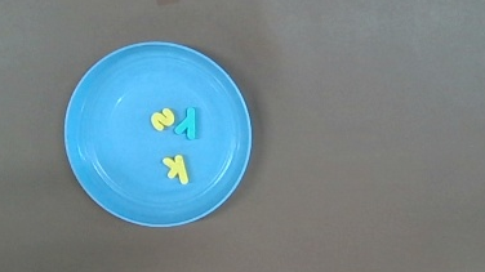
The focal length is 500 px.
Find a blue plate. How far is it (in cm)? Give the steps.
Position in the image: (123, 150)
Edge pixels: (65, 134), (250, 134)
Size in the image = 250 - 65 = 185 px
Real size: about 19.7 cm
Distance = focal length * real size / size in the image = 500 * 19.7 / 185 = 53.2 cm
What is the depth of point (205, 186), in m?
0.556
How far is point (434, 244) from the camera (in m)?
0.582
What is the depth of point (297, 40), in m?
0.537
